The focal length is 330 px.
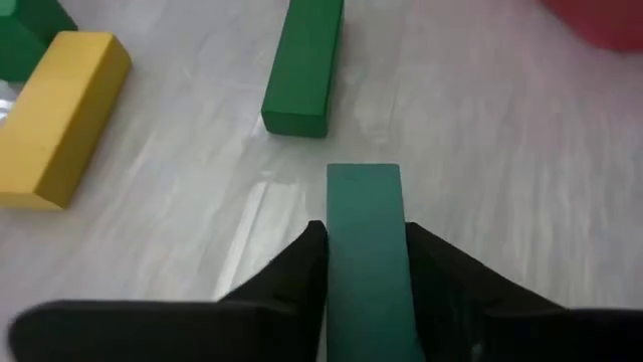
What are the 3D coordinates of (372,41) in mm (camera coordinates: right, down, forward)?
(21, -62, 142)

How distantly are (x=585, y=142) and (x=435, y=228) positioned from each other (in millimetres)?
68

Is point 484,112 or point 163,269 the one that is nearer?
point 163,269

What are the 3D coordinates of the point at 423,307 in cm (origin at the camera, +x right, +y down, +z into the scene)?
(2.5, 3.1, 8.2)

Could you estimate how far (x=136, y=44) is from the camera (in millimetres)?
144

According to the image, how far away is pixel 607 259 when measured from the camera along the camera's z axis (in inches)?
3.97

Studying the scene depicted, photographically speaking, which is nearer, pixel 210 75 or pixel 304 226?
pixel 304 226

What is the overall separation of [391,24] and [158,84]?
105 millimetres

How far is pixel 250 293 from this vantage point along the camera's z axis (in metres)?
0.063

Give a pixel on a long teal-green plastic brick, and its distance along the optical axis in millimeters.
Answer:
[364,241], 90 millimeters

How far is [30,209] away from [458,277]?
139 mm

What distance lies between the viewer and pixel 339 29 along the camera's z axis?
12.8cm

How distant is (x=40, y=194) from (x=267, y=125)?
0.253 feet

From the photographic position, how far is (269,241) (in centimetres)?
10.6

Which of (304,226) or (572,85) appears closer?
(304,226)

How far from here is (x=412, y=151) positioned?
0.119 meters

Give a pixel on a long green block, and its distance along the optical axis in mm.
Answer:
(303, 65), 119 mm

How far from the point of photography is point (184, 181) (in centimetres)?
11.6

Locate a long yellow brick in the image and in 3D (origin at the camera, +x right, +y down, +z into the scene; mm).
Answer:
(60, 116), at (-91, -23, 111)

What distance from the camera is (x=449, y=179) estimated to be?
0.373 feet
